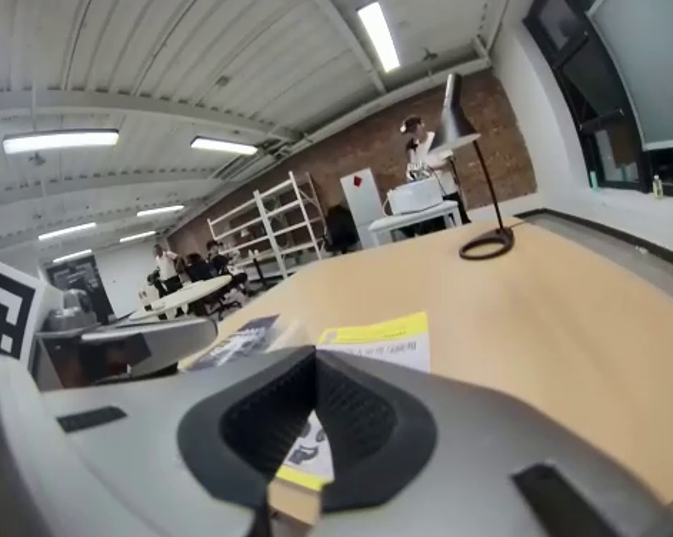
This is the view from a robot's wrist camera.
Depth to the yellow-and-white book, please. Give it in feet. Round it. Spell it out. one foot
